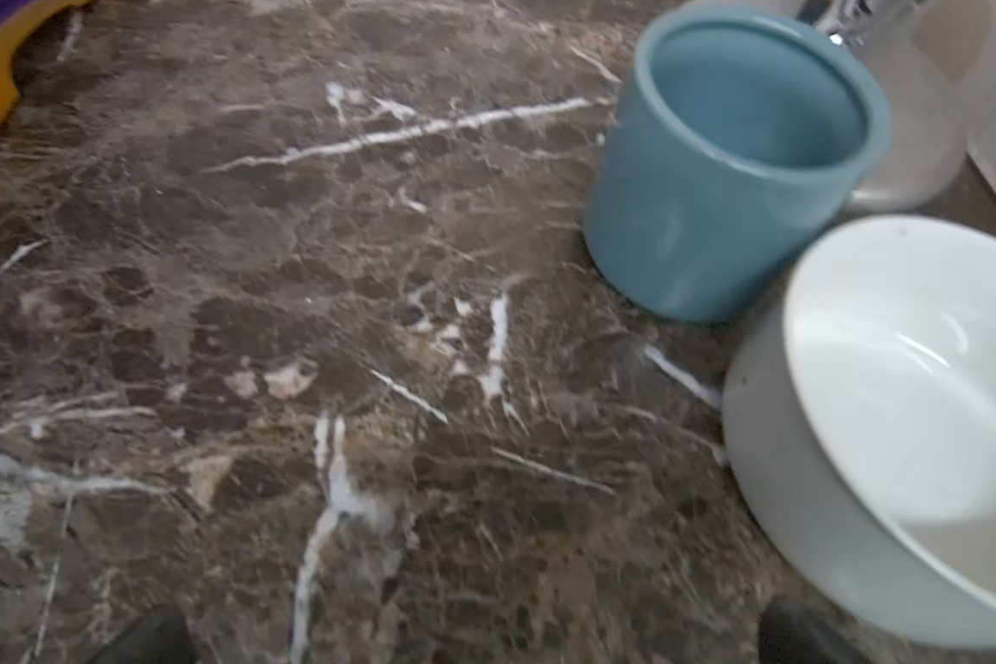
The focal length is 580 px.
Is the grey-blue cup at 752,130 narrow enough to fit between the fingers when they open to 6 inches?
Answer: Yes.
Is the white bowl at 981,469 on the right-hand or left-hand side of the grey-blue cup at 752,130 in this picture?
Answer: right
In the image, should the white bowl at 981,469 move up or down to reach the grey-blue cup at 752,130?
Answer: up
